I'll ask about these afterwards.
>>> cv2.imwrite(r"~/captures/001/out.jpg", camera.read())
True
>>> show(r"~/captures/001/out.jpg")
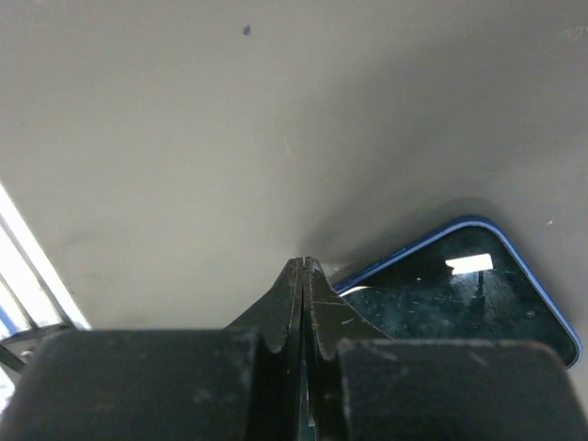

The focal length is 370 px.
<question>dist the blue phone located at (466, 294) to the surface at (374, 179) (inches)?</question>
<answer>2.2 inches</answer>
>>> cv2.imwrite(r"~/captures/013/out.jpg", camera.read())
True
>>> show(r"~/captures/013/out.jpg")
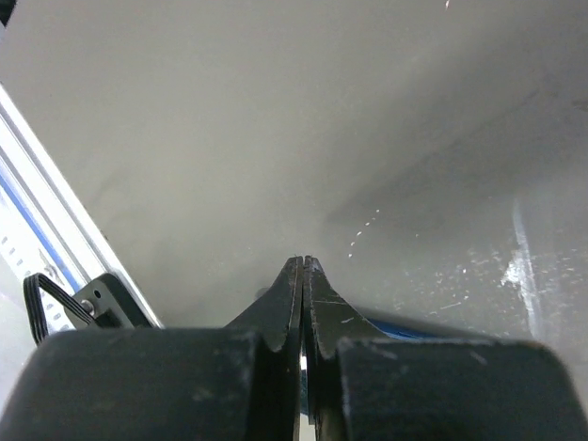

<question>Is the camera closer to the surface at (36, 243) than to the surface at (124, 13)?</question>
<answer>no</answer>
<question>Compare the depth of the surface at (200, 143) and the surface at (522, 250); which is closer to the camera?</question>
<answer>the surface at (522, 250)</answer>
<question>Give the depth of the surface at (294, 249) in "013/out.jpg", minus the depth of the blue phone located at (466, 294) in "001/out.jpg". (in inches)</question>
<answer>1.9 inches</answer>
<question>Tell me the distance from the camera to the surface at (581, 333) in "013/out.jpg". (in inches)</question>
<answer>5.4 inches</answer>
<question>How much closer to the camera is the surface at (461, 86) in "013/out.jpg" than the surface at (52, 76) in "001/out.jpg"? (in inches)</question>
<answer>1.3 inches</answer>
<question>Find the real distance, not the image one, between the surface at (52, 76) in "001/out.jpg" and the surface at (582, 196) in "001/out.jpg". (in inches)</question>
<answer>8.4 inches</answer>
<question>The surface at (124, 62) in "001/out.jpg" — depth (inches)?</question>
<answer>5.8 inches</answer>
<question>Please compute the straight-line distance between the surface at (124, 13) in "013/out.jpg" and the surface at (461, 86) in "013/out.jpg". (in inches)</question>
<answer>6.4 inches</answer>
